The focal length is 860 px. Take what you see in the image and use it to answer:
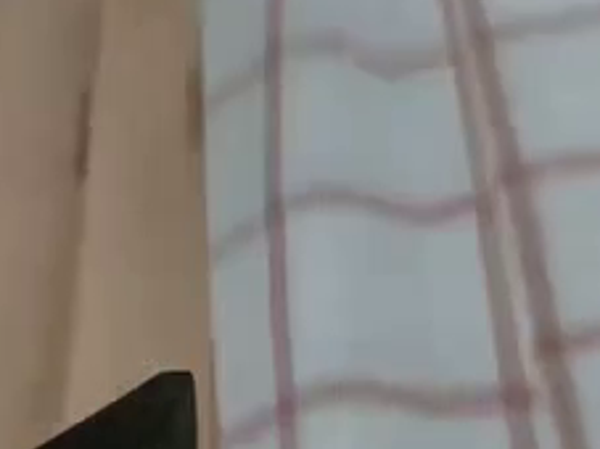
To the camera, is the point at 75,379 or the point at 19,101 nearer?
the point at 75,379

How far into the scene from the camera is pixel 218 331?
261 mm

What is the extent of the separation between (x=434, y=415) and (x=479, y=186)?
7.8 cm

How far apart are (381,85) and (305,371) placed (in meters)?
0.109

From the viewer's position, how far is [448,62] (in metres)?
0.304

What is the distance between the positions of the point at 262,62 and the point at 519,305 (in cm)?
13.3

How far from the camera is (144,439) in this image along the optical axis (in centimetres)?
8.3

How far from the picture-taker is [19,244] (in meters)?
0.296

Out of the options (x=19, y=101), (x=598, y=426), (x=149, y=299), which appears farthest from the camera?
(x=19, y=101)

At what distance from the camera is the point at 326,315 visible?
0.258 metres

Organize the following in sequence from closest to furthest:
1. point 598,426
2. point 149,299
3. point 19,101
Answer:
point 598,426 < point 149,299 < point 19,101

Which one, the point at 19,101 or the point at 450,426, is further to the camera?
the point at 19,101

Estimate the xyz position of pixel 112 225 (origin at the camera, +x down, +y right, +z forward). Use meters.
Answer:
(0.001, -0.063, 0.292)

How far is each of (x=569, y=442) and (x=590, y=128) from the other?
107mm

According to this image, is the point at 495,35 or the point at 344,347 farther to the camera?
the point at 495,35

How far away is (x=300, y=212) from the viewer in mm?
276

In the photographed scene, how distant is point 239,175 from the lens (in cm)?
29.2

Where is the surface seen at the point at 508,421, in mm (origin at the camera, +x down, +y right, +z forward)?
(54, 57, 229)

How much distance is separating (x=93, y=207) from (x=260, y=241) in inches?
2.46

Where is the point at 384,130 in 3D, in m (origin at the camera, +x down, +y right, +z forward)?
(-0.031, 0.029, 0.291)

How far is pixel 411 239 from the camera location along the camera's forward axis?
0.268m

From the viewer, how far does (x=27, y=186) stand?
30.9 cm

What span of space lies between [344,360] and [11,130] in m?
0.161
